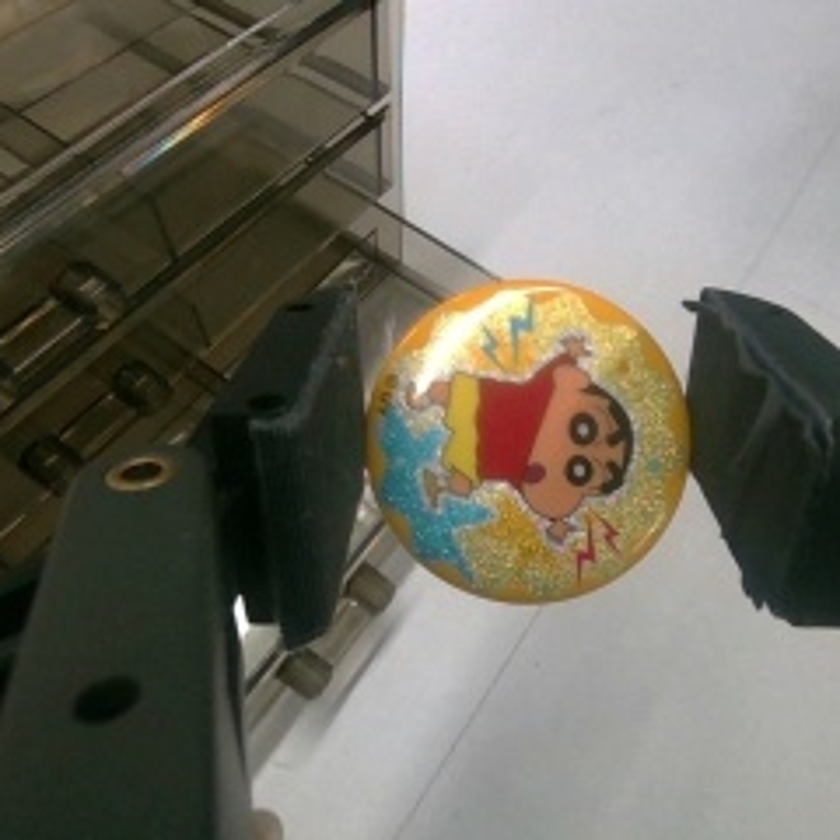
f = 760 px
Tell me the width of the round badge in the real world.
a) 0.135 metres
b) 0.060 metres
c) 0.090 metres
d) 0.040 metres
d) 0.040 metres
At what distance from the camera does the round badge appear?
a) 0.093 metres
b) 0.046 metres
a) 0.093 metres
